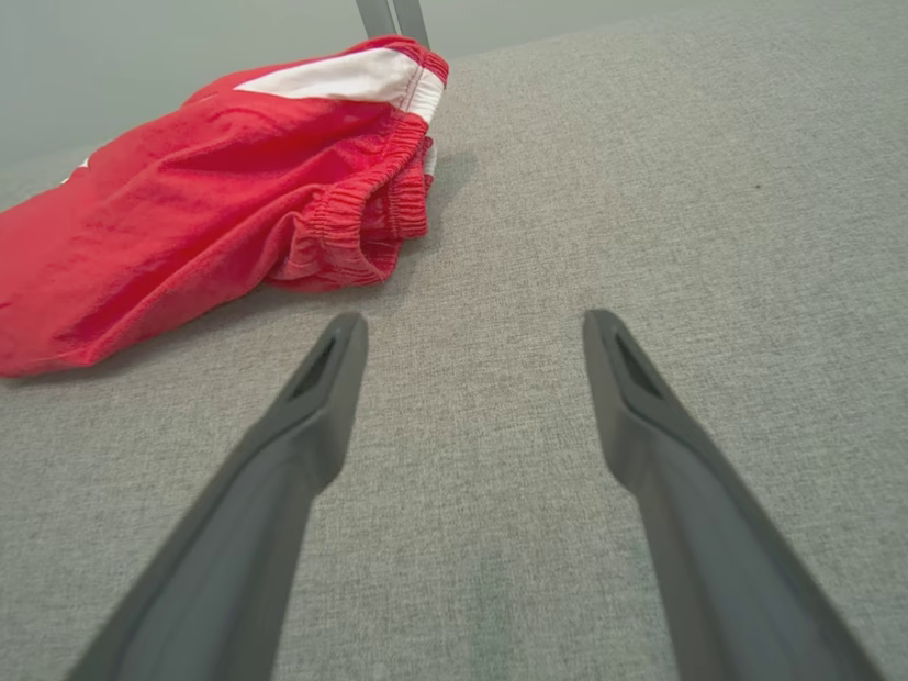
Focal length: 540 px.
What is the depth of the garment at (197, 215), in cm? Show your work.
Actual size ≈ 9.2 cm
Edges: (169, 114), (223, 303)
Apparent size = √((223 − 169)² + (303 − 114)²) = 197 px
Depth = focal length × actual size ÷ apparent size = 540 × 9.2 ÷ 197 = 25.2 cm
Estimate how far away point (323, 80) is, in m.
0.242
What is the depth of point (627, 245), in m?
0.243
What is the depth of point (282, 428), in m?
0.079
